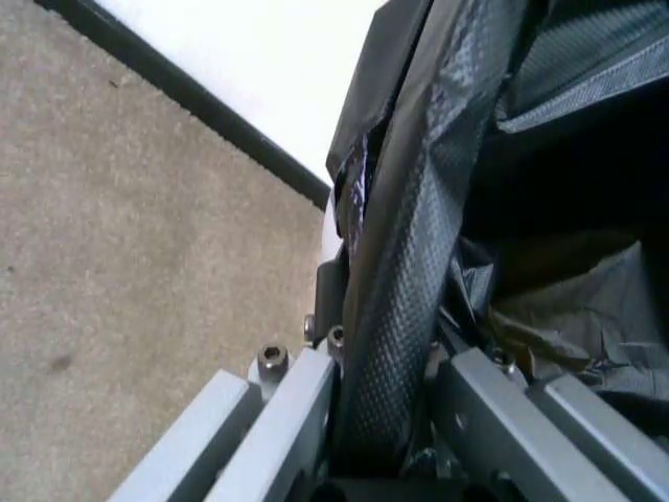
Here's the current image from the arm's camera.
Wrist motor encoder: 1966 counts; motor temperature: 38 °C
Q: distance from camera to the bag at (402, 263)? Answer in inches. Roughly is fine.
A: It's 3 inches away.
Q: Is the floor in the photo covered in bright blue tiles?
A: No, the floor is a beige, carpet-like surface.
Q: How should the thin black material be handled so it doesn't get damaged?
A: Grip it gently and avoid tearing it.
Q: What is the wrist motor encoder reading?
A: The wrist motor encoder reads 1966 counts.
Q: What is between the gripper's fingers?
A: The gripper has a fold of black, textured plastic-like material between its fingers.
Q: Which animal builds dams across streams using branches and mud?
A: A beaver.
